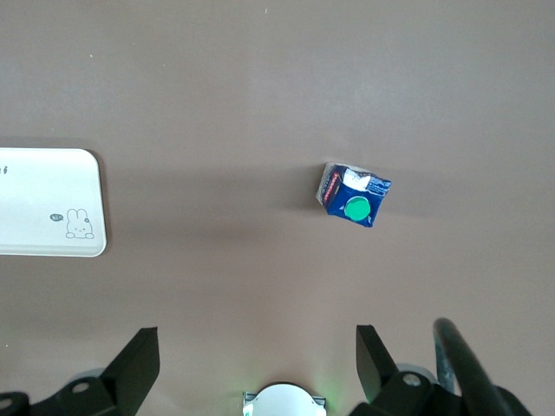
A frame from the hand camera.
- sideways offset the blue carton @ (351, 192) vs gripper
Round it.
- right by 11 cm
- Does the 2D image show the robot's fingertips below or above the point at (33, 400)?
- above
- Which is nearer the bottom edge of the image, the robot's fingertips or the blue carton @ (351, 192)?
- the robot's fingertips
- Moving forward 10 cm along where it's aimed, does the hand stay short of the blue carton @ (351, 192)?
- yes
